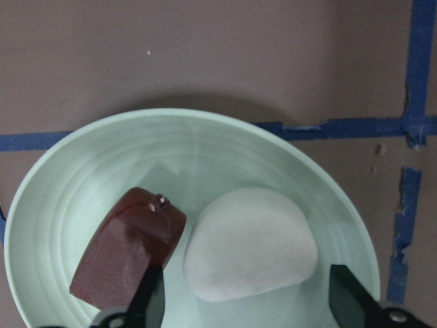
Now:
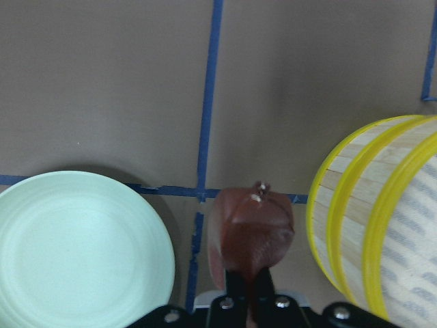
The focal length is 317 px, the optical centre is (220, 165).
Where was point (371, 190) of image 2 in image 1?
out of view
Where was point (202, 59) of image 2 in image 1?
out of view
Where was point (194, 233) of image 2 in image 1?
[401, 209]
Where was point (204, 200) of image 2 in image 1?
[424, 141]
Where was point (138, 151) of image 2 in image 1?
[273, 49]
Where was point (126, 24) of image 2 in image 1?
out of view
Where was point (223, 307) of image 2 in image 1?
on the gripper
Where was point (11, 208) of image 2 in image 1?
[59, 191]
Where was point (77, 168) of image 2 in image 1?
[157, 104]
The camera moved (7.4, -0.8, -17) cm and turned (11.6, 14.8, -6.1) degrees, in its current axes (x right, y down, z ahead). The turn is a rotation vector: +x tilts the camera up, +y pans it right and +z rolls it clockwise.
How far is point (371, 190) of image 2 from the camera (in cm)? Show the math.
Same point in image 1: out of view, so can't triangulate
Depth by eye ≈ 25.7 cm
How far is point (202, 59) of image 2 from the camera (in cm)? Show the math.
Same point in image 1: out of view, so can't triangulate
Depth by eye ≈ 33.0 cm
